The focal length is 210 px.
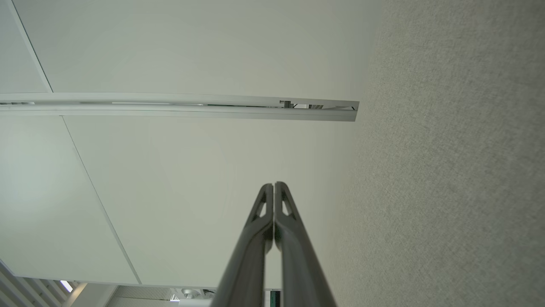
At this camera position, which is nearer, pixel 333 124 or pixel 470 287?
pixel 470 287

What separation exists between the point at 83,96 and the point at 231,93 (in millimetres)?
366

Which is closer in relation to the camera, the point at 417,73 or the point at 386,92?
the point at 417,73

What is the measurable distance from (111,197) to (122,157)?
16.5 cm

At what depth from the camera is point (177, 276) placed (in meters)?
0.828

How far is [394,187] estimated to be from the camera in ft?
0.776

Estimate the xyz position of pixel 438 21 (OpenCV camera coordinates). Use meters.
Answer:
(0.152, -0.120, 0.181)

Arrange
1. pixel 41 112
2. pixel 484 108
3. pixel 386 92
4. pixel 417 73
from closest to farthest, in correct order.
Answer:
pixel 484 108 < pixel 417 73 < pixel 386 92 < pixel 41 112

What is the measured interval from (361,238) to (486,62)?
0.870ft

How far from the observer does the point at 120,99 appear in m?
0.502

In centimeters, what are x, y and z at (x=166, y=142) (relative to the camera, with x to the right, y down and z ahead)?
(-27.5, -3.1, 55.3)

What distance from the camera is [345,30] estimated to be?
0.432m

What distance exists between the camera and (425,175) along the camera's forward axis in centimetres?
18.8

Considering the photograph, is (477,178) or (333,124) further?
(333,124)

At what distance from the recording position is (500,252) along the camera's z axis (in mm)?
121

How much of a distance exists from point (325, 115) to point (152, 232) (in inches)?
26.75

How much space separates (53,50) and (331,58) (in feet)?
2.070

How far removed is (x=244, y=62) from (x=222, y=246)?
0.604m

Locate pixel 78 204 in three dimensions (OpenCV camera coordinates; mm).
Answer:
(-628, 162, 664)

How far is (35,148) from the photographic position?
573 mm

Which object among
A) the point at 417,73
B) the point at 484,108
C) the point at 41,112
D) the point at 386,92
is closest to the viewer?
the point at 484,108

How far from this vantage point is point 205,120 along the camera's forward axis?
523 mm

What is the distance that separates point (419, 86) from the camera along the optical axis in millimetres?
204
